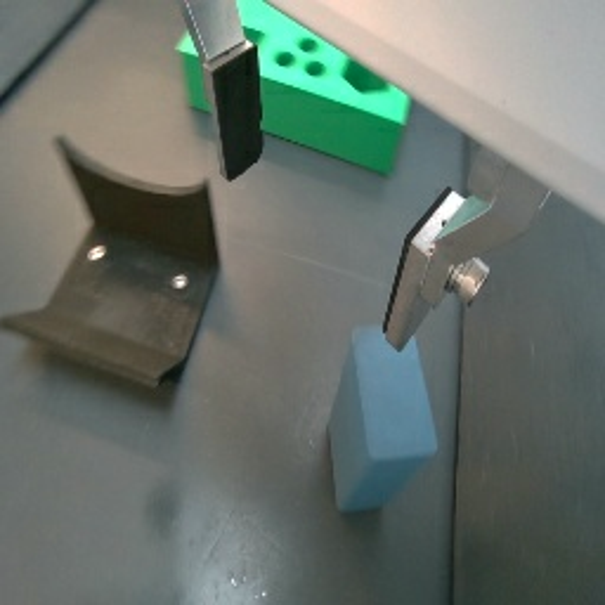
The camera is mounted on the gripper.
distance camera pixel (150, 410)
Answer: ~26.8 cm
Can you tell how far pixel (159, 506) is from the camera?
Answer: ~24.2 cm
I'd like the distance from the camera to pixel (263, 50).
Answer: ~37.3 cm
